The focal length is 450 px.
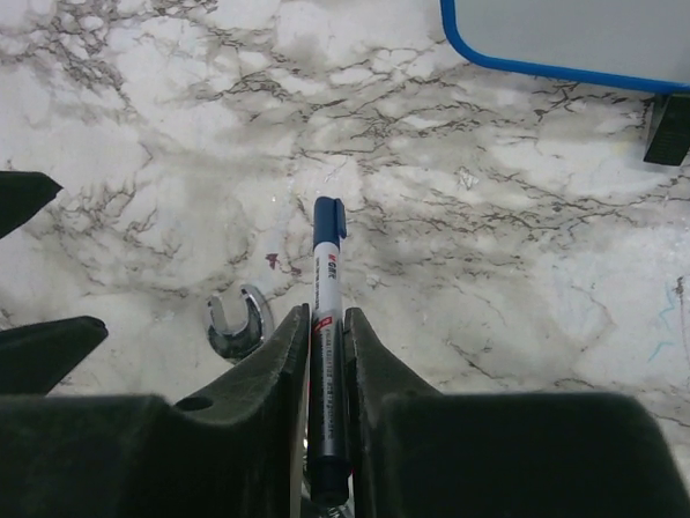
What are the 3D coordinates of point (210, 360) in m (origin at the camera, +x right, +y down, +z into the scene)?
(-0.082, 0.061, 0.275)

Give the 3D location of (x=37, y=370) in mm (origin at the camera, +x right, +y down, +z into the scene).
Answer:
(-103, 37, 150)

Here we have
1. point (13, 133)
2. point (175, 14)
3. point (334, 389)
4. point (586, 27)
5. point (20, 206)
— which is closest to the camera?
point (334, 389)

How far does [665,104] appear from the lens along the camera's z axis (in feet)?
0.534

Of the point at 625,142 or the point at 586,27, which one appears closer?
the point at 586,27

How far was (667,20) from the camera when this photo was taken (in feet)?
0.476

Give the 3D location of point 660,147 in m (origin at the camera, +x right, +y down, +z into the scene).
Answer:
(0.121, -0.043, 0.170)

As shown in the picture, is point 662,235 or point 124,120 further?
point 124,120

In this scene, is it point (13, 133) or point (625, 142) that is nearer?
point (625, 142)

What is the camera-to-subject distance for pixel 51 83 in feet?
1.139

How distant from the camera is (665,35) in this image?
0.150m

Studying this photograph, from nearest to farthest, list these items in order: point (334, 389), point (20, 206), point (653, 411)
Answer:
1. point (334, 389)
2. point (653, 411)
3. point (20, 206)

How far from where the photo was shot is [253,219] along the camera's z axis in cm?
26.6

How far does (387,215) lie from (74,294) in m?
0.244

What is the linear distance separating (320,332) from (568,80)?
0.145m

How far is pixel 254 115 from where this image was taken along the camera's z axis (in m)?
0.268

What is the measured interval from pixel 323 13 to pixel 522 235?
164mm

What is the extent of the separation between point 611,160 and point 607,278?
0.166ft

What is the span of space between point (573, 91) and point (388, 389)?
0.177 m

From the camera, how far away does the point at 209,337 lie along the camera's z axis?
0.887 feet

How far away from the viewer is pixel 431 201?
22.3 centimetres

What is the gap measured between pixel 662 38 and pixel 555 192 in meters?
0.068

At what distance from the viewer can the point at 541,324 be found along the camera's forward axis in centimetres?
20.1
